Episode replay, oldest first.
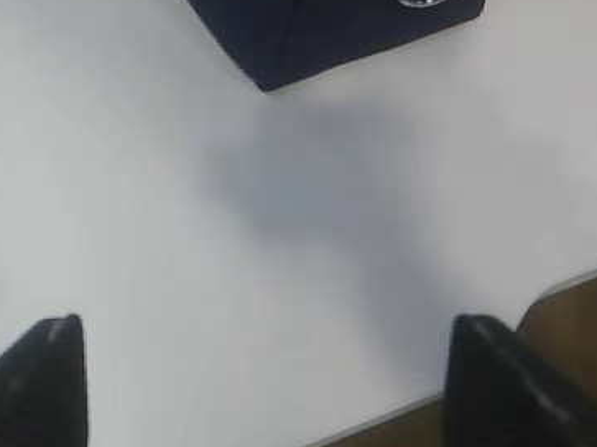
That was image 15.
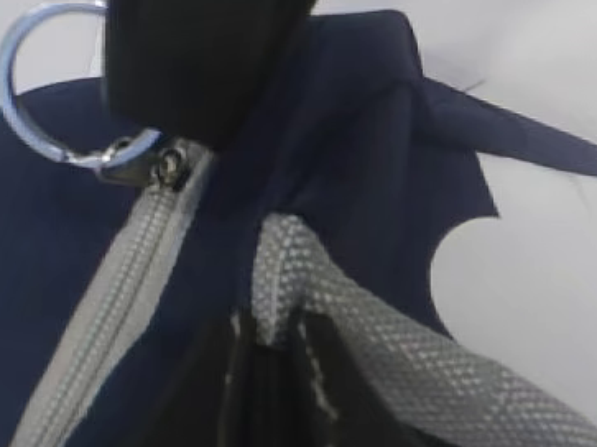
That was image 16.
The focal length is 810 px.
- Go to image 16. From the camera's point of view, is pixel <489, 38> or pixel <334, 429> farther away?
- Pixel <489, 38>.
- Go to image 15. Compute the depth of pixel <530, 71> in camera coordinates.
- 43.9 centimetres.
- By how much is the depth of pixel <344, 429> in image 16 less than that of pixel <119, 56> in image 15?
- 32.8 centimetres.
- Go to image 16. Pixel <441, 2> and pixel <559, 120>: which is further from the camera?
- Pixel <441, 2>.
